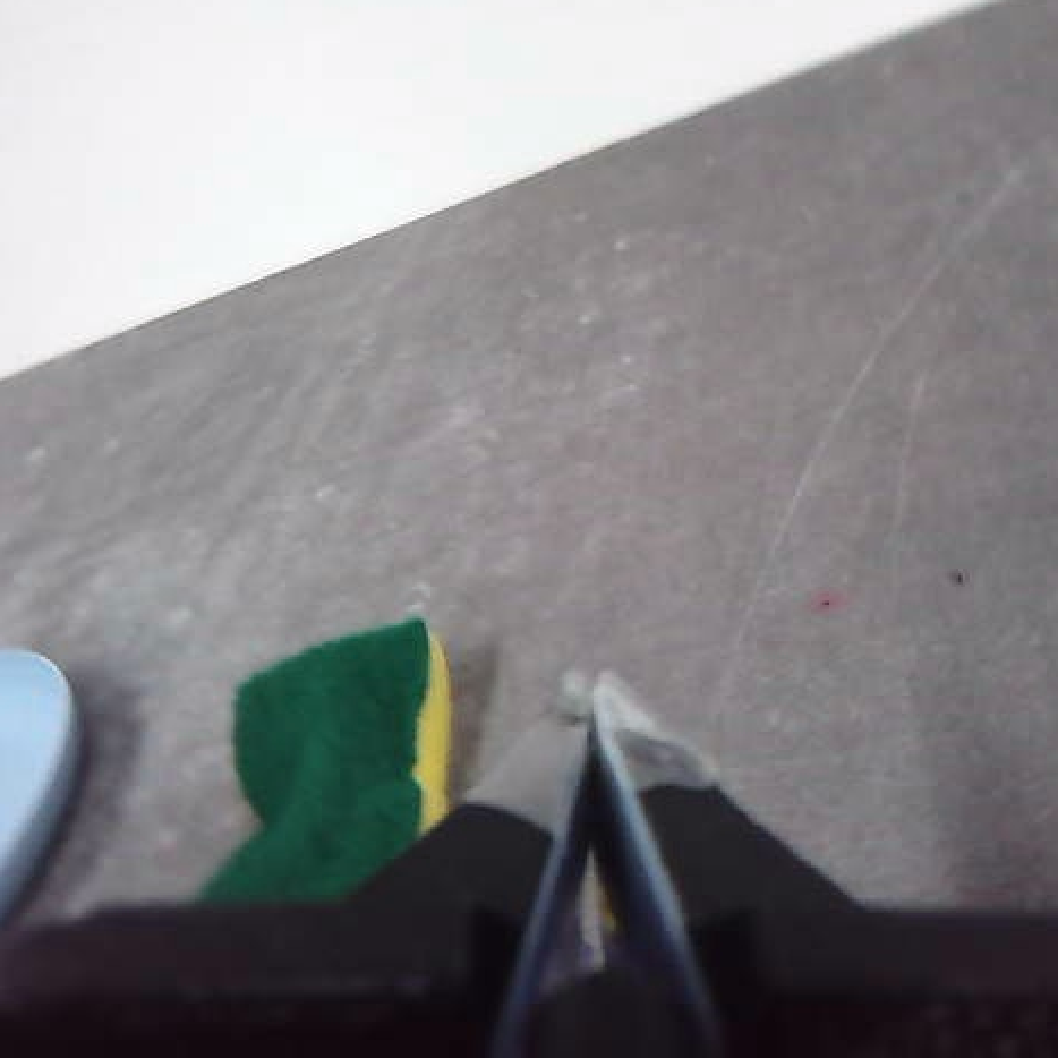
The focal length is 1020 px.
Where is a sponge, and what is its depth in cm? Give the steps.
Position in the image: (340, 728)
Opposite edges: (236, 757), (446, 767)
Span in the image = sqrt((446 - 236)**2 + (767 - 757)**2) = 210 px
True span ~ 6.2 cm
Distance = focal length * true span / span in the image = 1020 * 6.2 / 210 = 30.1 cm
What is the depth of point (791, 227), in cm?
51.5
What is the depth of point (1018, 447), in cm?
32.3
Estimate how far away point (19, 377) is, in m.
0.875
